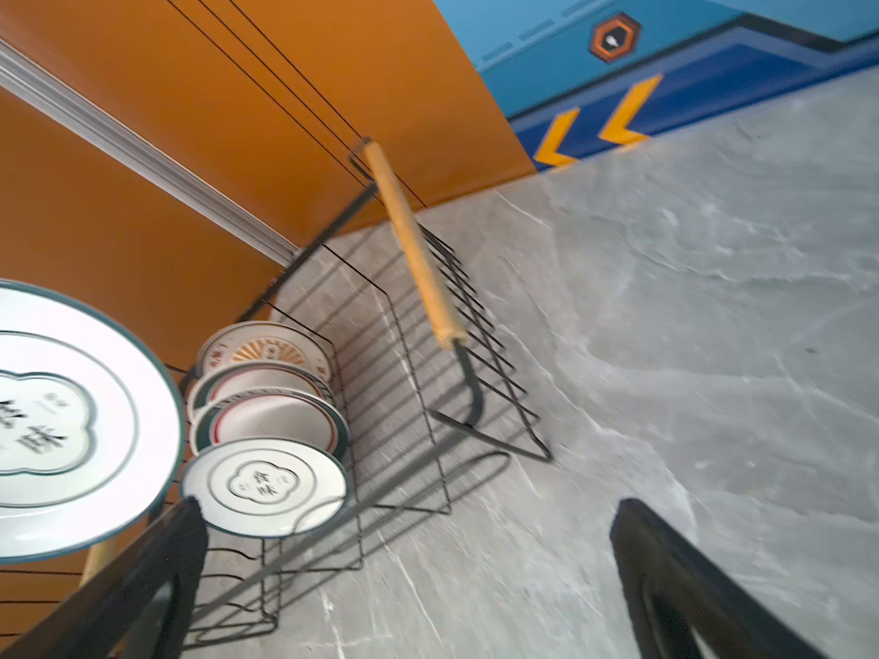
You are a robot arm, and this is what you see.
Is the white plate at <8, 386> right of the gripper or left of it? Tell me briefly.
Easy: left.
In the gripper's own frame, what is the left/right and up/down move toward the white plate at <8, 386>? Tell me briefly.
Go 0.222 m left and 0.057 m down.
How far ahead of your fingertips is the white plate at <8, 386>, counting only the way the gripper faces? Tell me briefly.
The white plate at <8, 386> is 0.116 m ahead.
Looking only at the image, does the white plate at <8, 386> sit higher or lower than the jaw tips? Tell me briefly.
The white plate at <8, 386> is higher in the image.
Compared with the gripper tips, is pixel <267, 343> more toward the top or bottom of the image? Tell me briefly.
Pixel <267, 343> is nearer the top of the image than the gripper tips.
